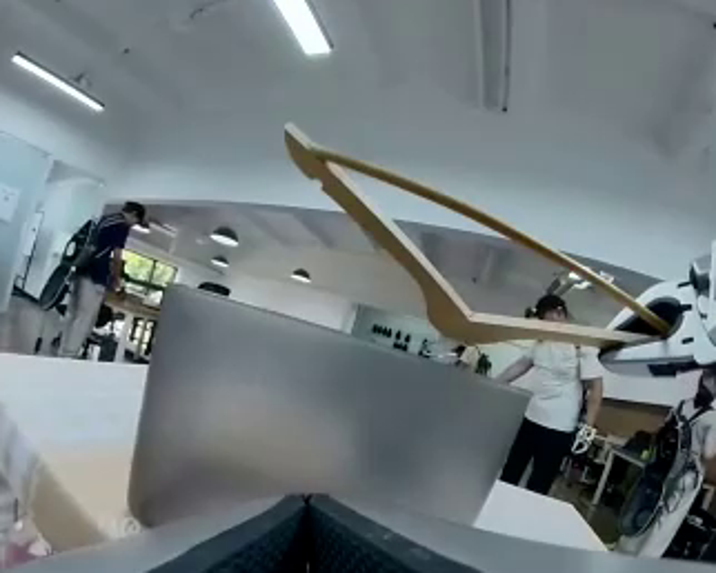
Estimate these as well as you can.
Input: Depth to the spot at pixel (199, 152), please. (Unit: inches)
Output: Approx. 183.0 inches
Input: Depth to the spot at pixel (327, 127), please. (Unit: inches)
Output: Approx. 157.8 inches
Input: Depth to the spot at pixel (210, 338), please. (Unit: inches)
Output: Approx. 9.6 inches
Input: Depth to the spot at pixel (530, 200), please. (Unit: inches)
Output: Approx. 126.1 inches
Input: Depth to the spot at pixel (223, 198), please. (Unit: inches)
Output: Approx. 171.4 inches
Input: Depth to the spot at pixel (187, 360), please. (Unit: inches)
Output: Approx. 9.6 inches
